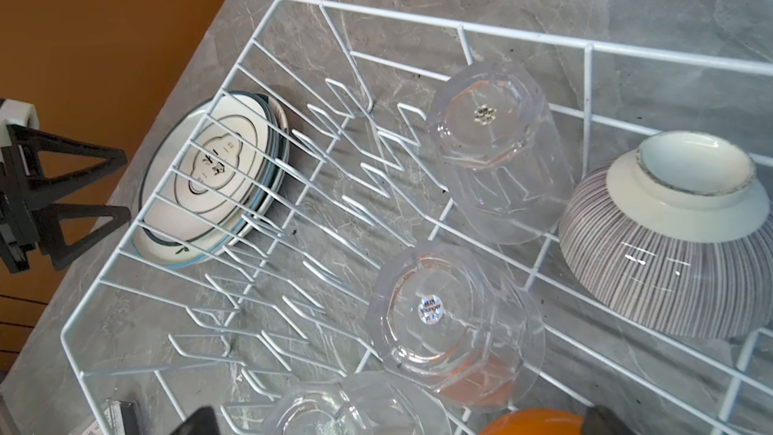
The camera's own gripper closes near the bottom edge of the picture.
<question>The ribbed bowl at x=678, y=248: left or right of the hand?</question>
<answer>right</answer>
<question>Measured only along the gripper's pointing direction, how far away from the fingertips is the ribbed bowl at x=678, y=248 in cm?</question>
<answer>9.4</answer>
